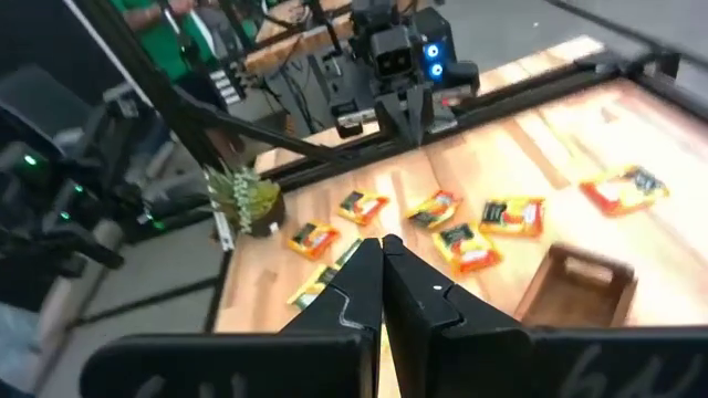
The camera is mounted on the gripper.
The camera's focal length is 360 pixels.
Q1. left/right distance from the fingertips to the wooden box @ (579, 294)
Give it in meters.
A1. 0.223 meters to the right

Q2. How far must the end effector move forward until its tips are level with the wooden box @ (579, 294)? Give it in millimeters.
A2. Approx. 216 millimeters

